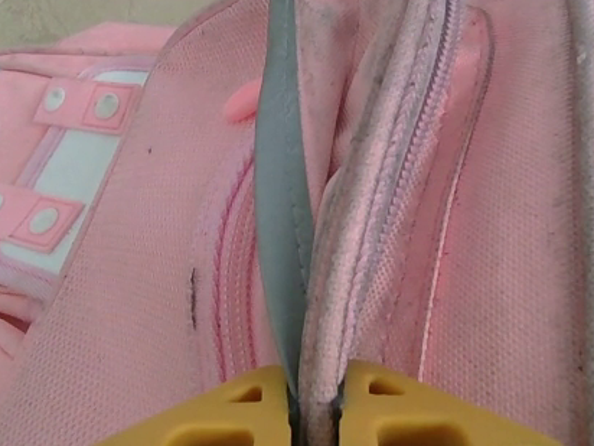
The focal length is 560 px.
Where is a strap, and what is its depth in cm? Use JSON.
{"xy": [281, 192], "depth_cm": 10.5}
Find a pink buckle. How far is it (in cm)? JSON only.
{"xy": [84, 106], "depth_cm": 29.7}
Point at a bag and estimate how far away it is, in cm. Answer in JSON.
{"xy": [381, 158], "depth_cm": 8.8}
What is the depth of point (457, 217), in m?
0.10
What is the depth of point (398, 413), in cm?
7.1
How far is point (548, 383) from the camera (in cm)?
8.4
